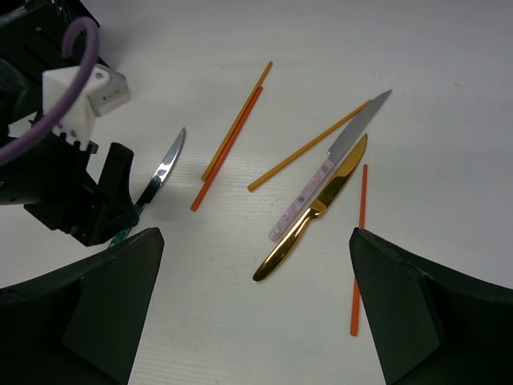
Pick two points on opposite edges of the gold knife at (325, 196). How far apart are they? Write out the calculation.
Real size ≈ 19.8 cm
Edges: (259, 281), (366, 146)
Size in pixels = √((366 - 259)² + (281 - 146)²) = 172 px
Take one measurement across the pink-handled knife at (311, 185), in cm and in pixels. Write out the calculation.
Real size ≈ 21.7 cm
Edges: (271, 240), (378, 96)
Size in pixels = √((378 - 271)² + (240 - 96)²) = 179 px
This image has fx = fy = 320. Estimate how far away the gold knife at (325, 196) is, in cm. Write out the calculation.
Distance = focal length · real size / size in pixels = 320 · 19.8 / 172 = 36.8 cm
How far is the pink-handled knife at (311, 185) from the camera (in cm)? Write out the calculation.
Distance = focal length · real size / size in pixels = 320 · 21.7 / 179 = 38.8 cm
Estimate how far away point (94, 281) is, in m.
0.090
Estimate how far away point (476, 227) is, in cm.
32.5
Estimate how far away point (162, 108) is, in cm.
44.1
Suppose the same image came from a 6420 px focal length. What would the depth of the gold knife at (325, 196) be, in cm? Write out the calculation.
Distance = focal length · real size / size in pixels = 6420 · 19.8 / 172 = 739.0 cm
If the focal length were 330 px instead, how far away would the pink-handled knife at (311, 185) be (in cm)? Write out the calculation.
Distance = focal length · real size / size in pixels = 330 · 21.7 / 179 = 40.0 cm
